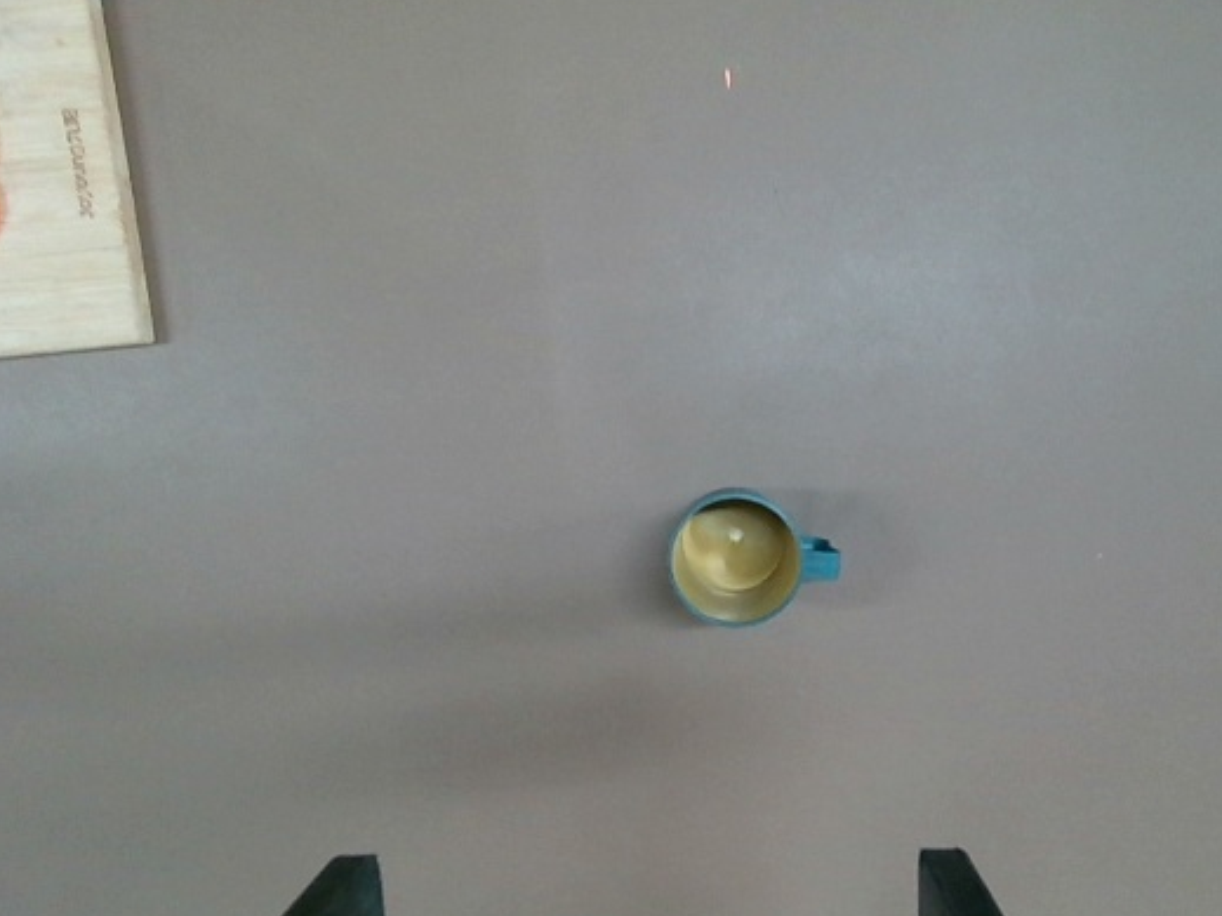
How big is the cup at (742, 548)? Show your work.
Real size ≈ 9.1 cm
Endpoints: (711, 495), (780, 610)
Apparent size = sqrt((780 - 711)^2 + (610 - 495)^2) = 134 px
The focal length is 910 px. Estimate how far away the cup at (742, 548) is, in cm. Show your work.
Depth = focal length * real size / apparent size = 910 * 9.1 / 134 = 61.8 cm
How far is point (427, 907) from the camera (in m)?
0.684
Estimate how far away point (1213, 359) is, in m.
0.617
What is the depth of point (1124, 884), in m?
0.666
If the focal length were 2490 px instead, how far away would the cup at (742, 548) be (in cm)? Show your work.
Depth = focal length * real size / apparent size = 2490 * 9.1 / 134 = 169.1 cm
